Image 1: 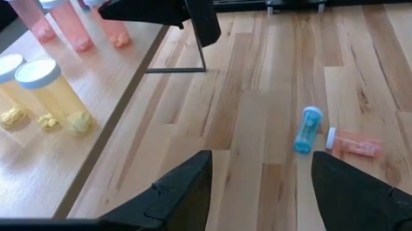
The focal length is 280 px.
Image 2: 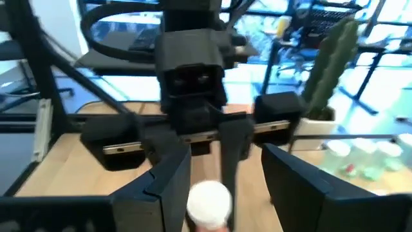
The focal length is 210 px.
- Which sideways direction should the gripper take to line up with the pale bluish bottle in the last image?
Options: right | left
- right
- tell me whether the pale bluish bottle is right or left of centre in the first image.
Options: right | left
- right
